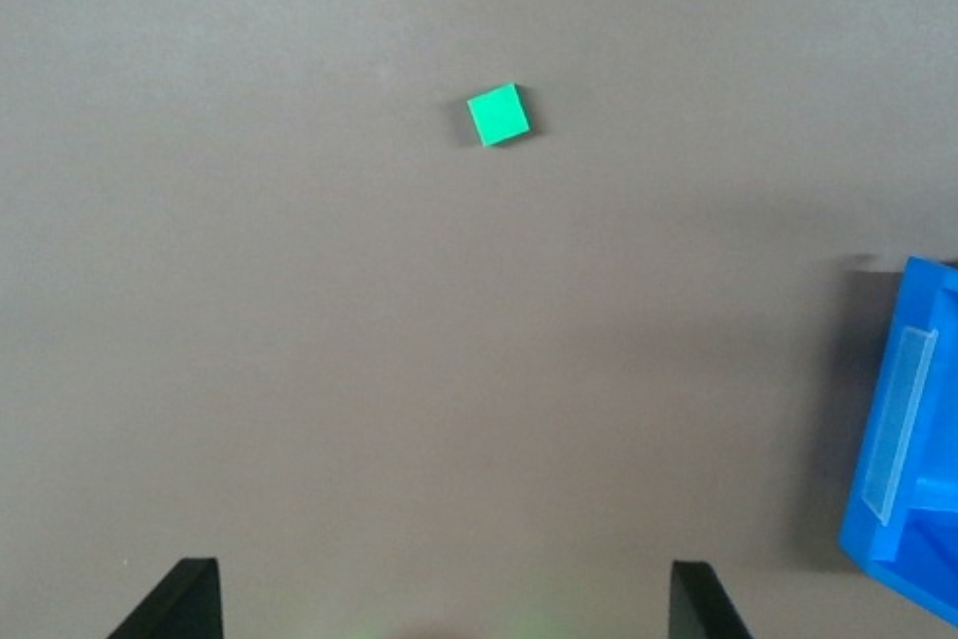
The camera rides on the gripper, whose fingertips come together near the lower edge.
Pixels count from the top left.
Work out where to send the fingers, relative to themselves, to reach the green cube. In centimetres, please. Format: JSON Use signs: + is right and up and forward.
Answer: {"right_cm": 1.3, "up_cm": 17.4, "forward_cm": 39.9}
